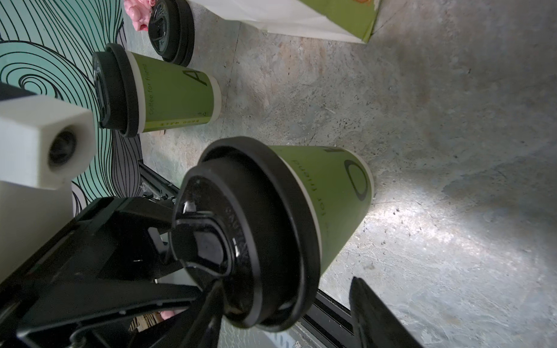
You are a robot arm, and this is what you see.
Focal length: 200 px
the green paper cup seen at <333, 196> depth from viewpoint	3.9 inches
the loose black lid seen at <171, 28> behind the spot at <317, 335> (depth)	2.5 inches
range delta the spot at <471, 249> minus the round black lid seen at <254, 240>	2.0 inches
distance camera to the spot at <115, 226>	5.7 inches
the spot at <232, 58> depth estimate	10.0 inches
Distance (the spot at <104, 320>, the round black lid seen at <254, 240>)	3.5 inches
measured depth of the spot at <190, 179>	3.6 inches
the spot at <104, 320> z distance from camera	3.9 inches
